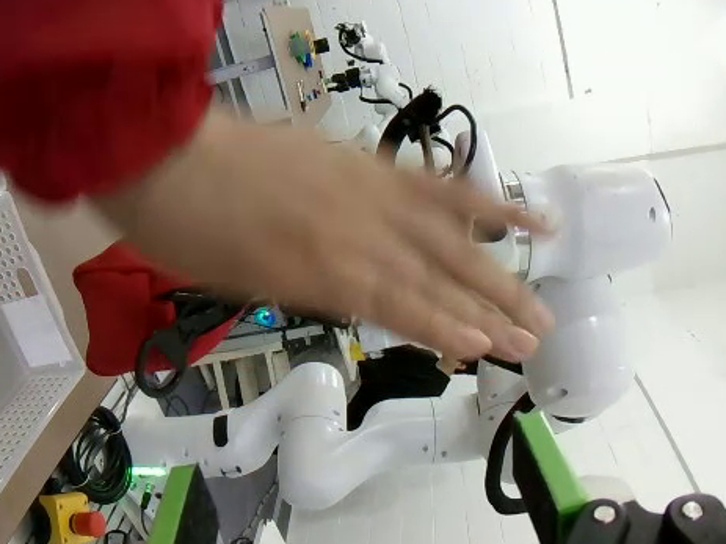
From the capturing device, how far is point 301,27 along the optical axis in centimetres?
251.9

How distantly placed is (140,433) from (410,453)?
0.452 meters

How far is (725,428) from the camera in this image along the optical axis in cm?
256.0

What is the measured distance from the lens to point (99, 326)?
320 mm

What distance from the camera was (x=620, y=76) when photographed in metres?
3.583

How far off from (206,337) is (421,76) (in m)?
3.694

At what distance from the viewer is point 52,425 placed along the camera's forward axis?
22.81 inches

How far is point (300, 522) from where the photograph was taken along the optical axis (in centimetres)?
290.6

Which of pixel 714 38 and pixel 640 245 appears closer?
pixel 640 245

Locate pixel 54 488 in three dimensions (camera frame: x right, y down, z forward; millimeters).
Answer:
(-434, 304, 681)

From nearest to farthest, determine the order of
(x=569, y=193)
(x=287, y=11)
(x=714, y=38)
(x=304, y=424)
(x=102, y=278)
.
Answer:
(x=102, y=278) < (x=569, y=193) < (x=304, y=424) < (x=287, y=11) < (x=714, y=38)

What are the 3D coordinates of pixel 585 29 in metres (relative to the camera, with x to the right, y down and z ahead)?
(1.537, -1.673, 3.481)

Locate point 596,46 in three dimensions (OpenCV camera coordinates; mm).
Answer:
(1624, -1567, 3521)

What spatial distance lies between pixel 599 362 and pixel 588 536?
0.368m

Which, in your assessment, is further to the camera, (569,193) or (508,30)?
(508,30)

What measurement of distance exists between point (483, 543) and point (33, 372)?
2.415 meters

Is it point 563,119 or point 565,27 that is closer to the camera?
point 565,27

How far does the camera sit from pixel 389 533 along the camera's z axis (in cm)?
267.4

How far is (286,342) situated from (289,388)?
210.4 cm

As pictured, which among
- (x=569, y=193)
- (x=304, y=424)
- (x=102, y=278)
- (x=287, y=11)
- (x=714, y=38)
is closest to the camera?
(x=102, y=278)

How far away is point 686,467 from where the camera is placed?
2.422 meters

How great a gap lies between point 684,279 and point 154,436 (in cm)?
437.6

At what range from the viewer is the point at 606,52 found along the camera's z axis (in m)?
3.526
